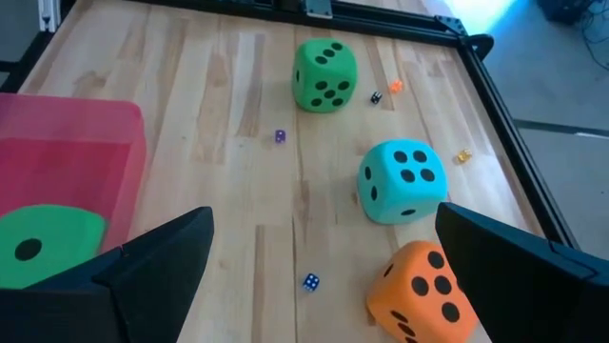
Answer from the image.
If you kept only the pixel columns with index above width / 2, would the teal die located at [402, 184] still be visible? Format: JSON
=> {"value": "yes"}
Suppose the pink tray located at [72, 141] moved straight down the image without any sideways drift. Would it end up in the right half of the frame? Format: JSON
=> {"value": "no"}
